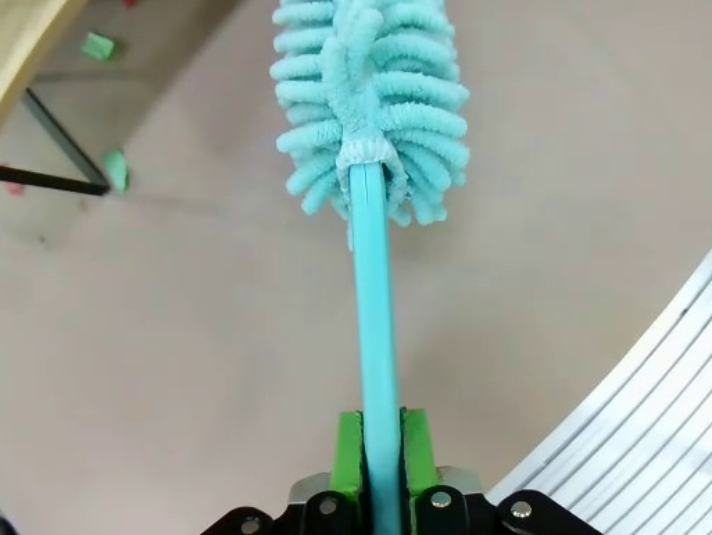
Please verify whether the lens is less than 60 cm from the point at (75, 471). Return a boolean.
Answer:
True
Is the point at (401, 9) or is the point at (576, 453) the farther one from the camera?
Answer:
The point at (576, 453) is deeper.
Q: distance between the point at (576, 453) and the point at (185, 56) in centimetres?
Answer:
They're about 53.4 cm apart.
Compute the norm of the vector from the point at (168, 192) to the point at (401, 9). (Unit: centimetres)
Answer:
Roughly 30.0 cm.
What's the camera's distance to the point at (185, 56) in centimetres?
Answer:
About 38.5 cm.
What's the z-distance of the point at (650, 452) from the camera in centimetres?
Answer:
Approximately 45.2 cm.
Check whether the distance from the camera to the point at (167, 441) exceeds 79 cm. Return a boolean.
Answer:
False
